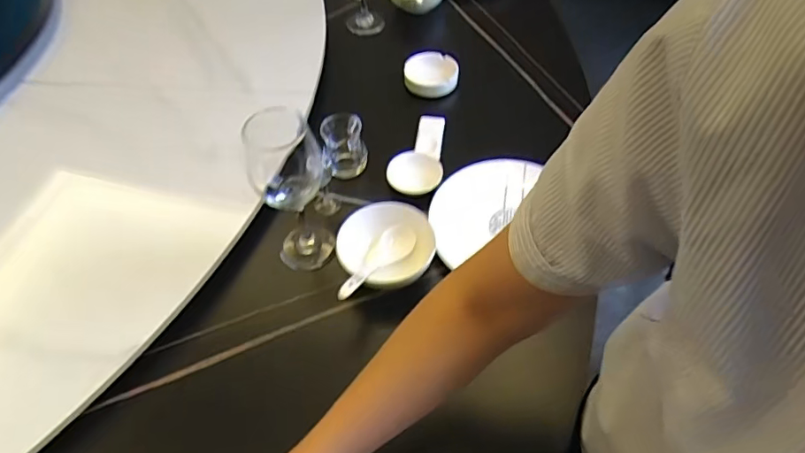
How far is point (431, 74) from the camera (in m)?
0.830
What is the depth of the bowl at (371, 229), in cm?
61.4
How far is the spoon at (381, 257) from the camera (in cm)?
59.7
